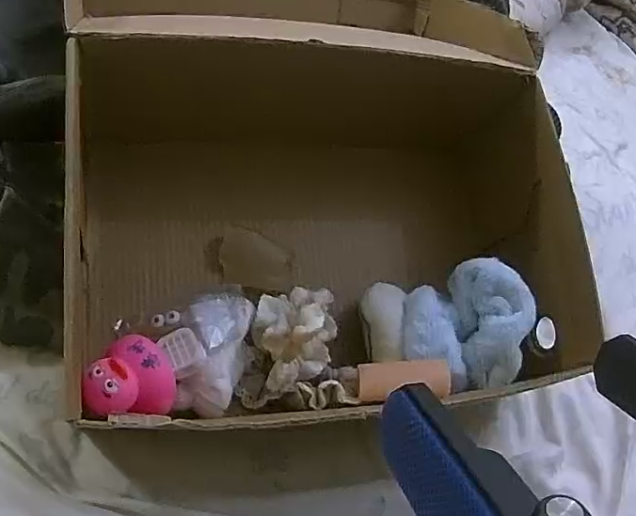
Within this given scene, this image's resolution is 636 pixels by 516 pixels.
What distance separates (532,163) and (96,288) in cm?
28.0

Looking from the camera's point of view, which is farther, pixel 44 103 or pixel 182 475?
pixel 44 103

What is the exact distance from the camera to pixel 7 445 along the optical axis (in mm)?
249

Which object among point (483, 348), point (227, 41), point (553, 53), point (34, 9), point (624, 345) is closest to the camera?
point (624, 345)

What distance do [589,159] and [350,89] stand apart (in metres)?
0.41

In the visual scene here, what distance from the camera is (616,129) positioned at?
701mm

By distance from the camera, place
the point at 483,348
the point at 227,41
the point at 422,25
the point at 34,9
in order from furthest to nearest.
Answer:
the point at 422,25 > the point at 34,9 > the point at 483,348 > the point at 227,41

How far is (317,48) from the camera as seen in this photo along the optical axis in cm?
29.0

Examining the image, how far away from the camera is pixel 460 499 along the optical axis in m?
0.09

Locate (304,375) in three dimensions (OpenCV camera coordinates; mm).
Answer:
(-6, 63, 313)

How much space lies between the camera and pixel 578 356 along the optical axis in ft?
1.05

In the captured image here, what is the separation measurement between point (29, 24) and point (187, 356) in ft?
0.93

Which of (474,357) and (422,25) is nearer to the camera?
(474,357)

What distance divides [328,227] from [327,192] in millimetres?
25

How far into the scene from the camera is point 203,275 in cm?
33.6

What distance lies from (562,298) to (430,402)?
25.8 centimetres

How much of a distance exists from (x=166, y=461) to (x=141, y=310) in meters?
0.09

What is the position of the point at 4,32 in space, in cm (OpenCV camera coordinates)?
(-22.3, -16.8, 35.7)

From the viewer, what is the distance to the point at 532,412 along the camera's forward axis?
14.86 inches

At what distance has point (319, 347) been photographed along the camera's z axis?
31.4cm

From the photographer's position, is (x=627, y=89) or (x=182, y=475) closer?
(x=182, y=475)

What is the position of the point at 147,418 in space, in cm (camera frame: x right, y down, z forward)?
(-6.3, 6.3, 21.2)

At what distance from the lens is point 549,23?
2.741ft
